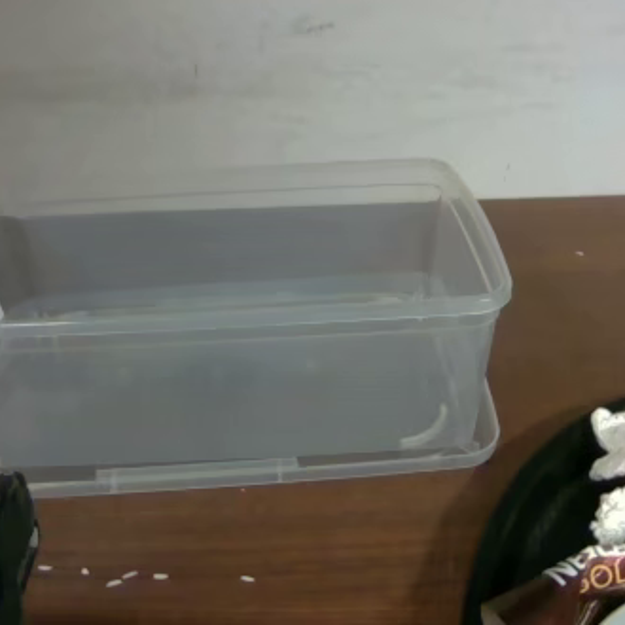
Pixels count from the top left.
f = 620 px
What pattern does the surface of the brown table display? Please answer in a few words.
A wood-grain pattern
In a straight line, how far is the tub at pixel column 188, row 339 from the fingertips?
approximately 7.3 inches
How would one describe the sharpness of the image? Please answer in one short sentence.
The image is somewhat soft and lacks fine detail.
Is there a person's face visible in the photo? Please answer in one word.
No
